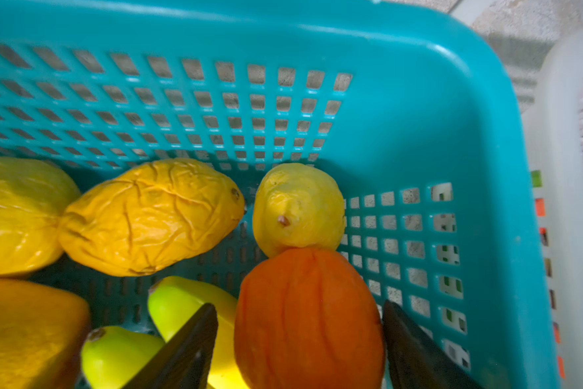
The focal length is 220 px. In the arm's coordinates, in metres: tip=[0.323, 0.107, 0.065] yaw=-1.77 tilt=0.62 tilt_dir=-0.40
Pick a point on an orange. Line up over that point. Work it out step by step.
Orange: pixel (307, 319)
Going straight down, the gripper lands at: (294, 314)
Error right in the image ≈ 0.002 m
Error up in the image ≈ 0.007 m, after correcting for the viewing angle (in raw pixels, the point is below the landing spot)
Image right, in the arm's axes = (cos(yaw), sin(yaw)) = (cos(-1.77), sin(-1.77)) = (-0.198, -0.980)
Image up, in the arm's axes = (-sin(yaw), cos(yaw)) = (0.980, -0.198)
Move = error right × image right + error up × image up = 0.002 × (-0.198, -0.980) + 0.007 × (0.980, -0.198) = (0.006, -0.003) m
Target = tip + move = (0.323, 0.107) + (0.006, -0.003) = (0.329, 0.104) m
Length of the move = √(0.006² + (-0.003)²) = 0.007 m
Lined up before the move (within 0.02 m)? 0.007 < 0.02, so yes
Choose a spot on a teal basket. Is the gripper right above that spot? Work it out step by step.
Teal basket: pixel (452, 95)
Going straight down, the gripper lands at: (294, 314)
Error right in the image ≈ 0.049 m
Error up in the image ≈ 0.076 m
Image right, in the arm's axes = (cos(yaw), sin(yaw)) = (cos(-1.77), sin(-1.77)) = (-0.198, -0.980)
Image up, in the arm's axes = (-sin(yaw), cos(yaw)) = (0.980, -0.198)
Move = error right × image right + error up × image up = 0.049 × (-0.198, -0.980) + 0.076 × (0.980, -0.198) = (0.065, -0.063) m
Target = tip + move = (0.323, 0.107) + (0.065, -0.063) = (0.388, 0.044) m
Length of the move = √(0.065² + (-0.063)²) = 0.091 m
Lined up (within 0.02 m)? 0.091 ≥ 0.02, so no
